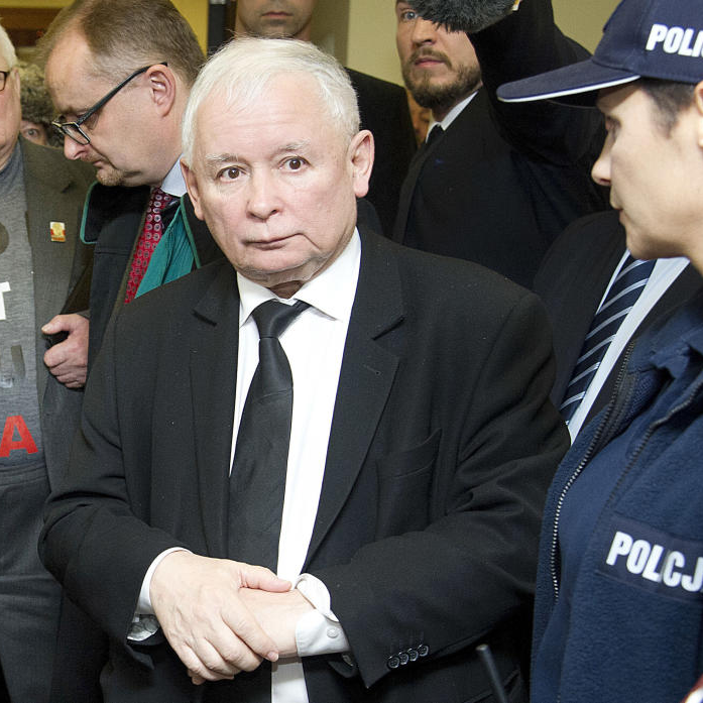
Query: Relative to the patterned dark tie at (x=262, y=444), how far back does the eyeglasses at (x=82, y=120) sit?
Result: Approx. 0.41m
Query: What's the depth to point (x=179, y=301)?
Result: Approx. 1.68m
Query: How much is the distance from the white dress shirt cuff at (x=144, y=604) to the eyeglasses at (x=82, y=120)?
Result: Approx. 0.69m
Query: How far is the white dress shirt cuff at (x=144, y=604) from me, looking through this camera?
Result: Approx. 1.53m
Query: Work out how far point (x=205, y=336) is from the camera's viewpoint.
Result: Approx. 1.63m
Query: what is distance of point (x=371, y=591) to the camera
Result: Approx. 1.46m
